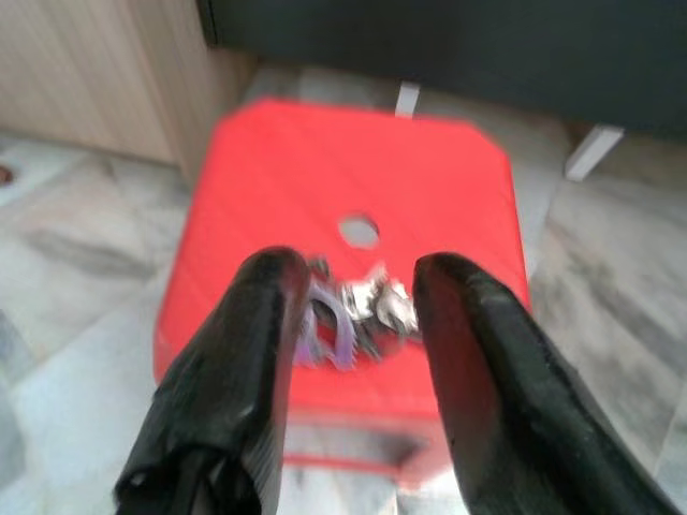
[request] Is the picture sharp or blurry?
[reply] Blurry, soft focus
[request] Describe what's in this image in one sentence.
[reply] Two black gripper fingers reach toward a small cluster of shiny metallic and purple items on a red plastic stool, which stands on a grey marble-look floor.
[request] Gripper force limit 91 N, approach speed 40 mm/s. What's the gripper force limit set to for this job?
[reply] 91 N
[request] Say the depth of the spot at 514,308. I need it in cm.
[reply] 6.7
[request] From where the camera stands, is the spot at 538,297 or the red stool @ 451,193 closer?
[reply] red stool @ 451,193
